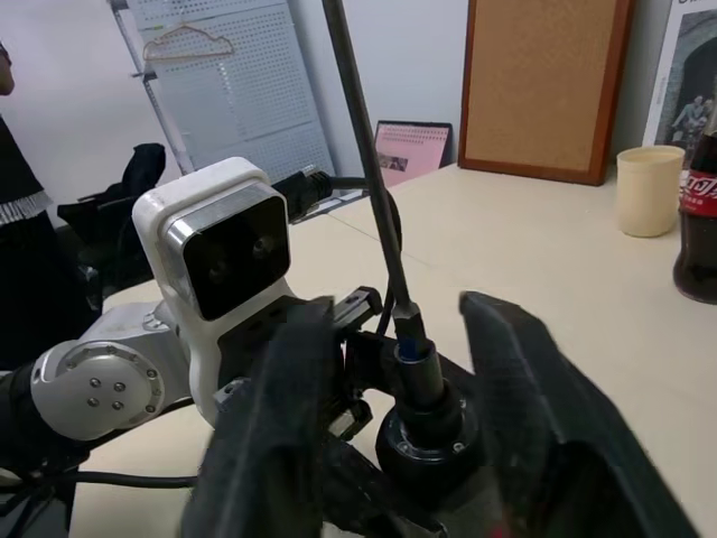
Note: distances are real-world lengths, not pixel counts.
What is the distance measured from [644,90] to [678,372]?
47.7 centimetres

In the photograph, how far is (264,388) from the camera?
6.9cm

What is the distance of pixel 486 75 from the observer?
0.777 m

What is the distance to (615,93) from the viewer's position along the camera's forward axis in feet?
1.944

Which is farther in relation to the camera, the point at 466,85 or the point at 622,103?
the point at 466,85

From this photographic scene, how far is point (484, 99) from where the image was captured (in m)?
0.787

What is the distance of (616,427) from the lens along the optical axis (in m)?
0.060

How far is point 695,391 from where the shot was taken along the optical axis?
0.951 feet

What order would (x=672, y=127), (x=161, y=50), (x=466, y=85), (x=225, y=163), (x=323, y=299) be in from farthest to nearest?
(x=161, y=50)
(x=466, y=85)
(x=672, y=127)
(x=225, y=163)
(x=323, y=299)

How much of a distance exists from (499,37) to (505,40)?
0.69 inches

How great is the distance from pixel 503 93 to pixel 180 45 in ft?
3.643

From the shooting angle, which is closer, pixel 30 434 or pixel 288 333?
pixel 288 333

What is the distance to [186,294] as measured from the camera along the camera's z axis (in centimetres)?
16.1

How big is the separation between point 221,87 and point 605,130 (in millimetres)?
1254

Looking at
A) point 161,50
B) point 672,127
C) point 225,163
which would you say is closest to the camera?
point 225,163

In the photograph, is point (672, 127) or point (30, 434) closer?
point (30, 434)

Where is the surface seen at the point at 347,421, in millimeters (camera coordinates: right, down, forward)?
(-2, 61, 177)

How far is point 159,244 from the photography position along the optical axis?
0.154 meters

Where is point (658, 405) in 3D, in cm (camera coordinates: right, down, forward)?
(20.0, 8.8, 28.7)

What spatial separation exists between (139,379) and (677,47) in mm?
683

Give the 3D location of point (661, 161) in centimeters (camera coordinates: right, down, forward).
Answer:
(30.9, -10.9, 43.8)

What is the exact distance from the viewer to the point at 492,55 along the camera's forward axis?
762mm
